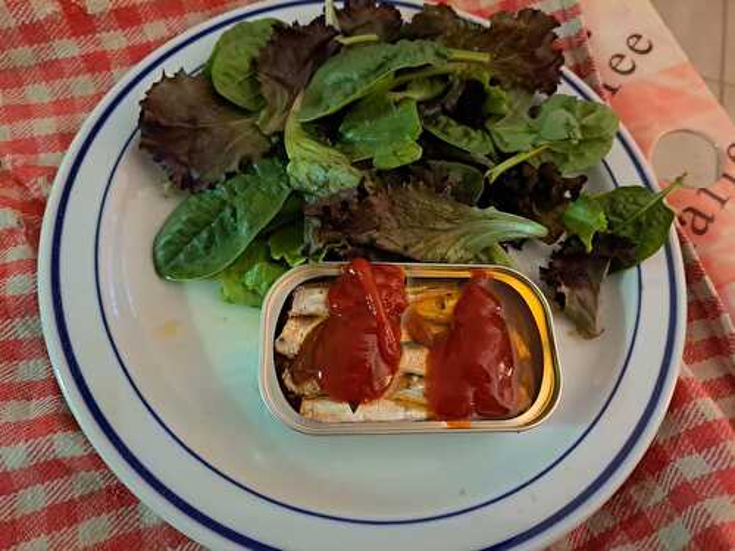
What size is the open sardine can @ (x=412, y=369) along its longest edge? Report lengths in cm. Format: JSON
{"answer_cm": 10.2}
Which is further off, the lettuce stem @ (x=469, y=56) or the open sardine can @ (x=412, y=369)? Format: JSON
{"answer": "lettuce stem"}
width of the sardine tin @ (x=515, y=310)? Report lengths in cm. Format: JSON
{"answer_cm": 5.9}
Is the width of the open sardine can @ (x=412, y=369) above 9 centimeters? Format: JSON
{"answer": false}
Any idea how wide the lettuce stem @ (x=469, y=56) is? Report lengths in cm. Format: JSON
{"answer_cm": 0.4}
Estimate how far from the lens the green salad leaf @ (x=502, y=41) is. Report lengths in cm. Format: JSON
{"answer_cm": 46.1}
